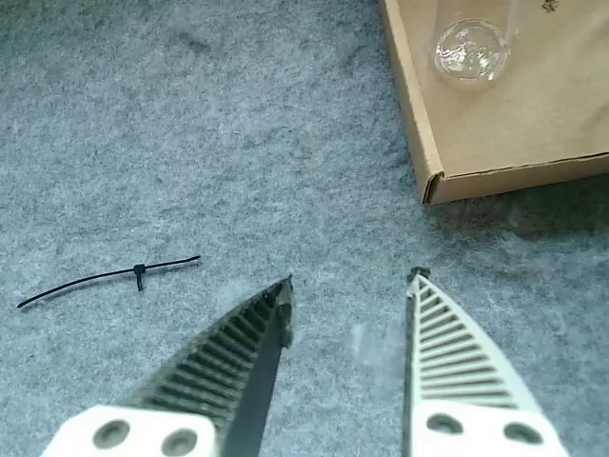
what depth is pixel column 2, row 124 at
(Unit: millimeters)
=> Its depth is about 271 mm.
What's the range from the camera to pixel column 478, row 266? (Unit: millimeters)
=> The camera is 196 mm from pixel column 478, row 266.
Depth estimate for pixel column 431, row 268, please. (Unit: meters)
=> The camera is 0.200 m from pixel column 431, row 268.
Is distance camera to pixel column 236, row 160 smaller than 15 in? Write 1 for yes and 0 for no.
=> 1
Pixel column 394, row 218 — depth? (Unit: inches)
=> Its depth is about 8.2 in.
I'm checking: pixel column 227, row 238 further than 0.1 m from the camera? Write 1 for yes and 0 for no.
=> 1
